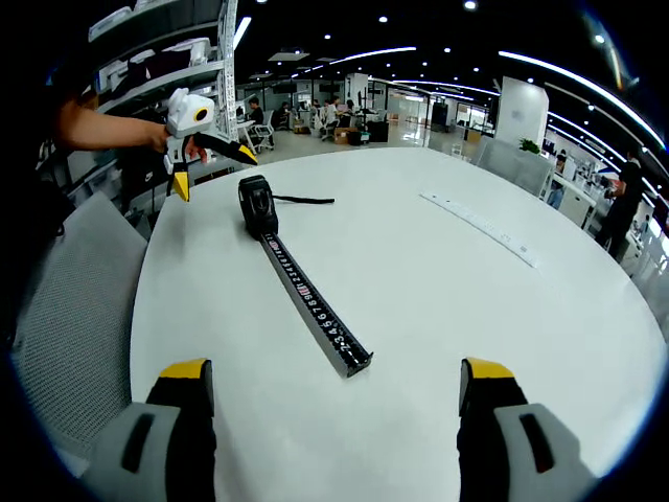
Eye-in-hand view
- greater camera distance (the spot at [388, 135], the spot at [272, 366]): spot at [388, 135]
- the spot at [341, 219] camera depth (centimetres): 37.1
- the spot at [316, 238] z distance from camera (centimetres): 32.4
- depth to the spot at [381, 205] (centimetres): 41.5
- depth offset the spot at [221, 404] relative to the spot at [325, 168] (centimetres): -44.9
